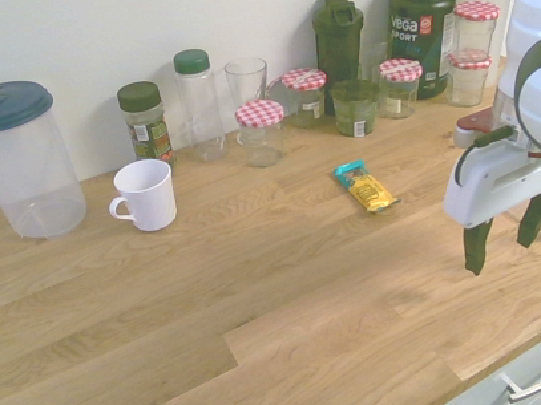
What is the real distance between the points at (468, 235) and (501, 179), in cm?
9.1
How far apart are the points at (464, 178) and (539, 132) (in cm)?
12.8
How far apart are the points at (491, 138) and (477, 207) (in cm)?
6.9
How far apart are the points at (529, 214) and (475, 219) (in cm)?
14.1
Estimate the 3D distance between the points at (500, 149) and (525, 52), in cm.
9.4
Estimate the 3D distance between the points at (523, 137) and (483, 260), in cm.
16.1
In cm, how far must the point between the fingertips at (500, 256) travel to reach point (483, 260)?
5.5
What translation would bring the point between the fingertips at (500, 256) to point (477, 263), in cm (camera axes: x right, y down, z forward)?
-4.0, 0.3, -3.7
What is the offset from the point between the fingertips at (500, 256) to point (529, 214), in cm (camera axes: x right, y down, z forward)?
3.2, -5.2, -0.8
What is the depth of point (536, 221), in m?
0.62
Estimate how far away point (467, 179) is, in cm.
49.9
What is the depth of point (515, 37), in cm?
46.6
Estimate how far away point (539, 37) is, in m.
0.44
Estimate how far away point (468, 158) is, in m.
0.49
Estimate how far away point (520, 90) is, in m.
0.39
